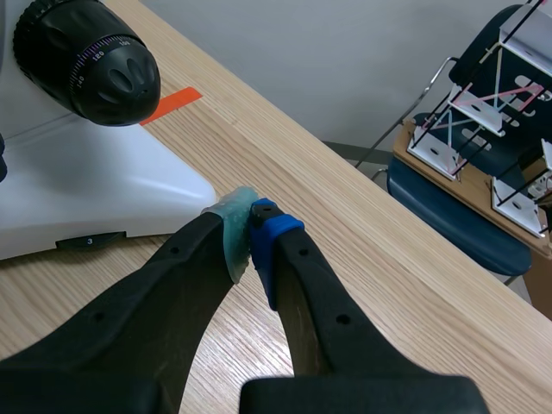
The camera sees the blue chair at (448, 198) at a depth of 948 mm.
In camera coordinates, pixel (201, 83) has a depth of 394 mm.
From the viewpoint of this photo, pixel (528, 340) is 338 mm away.
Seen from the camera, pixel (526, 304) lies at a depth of 366 mm.
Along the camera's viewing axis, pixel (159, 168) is 242 mm out.
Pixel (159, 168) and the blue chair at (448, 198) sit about 901 mm from each other.
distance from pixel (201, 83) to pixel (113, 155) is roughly 200 mm
